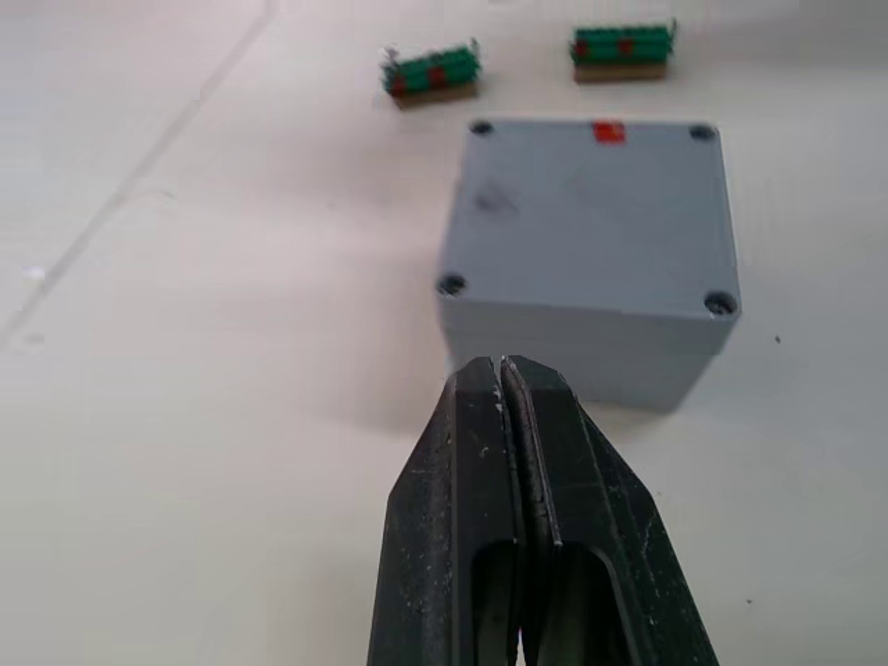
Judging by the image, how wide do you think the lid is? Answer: The lid: about 7.1 cm.
